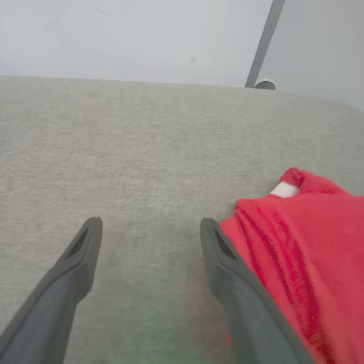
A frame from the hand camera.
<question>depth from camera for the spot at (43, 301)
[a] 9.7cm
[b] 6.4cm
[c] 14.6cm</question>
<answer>[b] 6.4cm</answer>
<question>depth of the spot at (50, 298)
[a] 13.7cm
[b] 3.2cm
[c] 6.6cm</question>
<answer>[c] 6.6cm</answer>
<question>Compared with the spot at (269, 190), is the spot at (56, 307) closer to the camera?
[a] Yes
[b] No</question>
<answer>[a] Yes</answer>
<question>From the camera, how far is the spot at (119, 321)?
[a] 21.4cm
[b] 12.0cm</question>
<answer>[b] 12.0cm</answer>
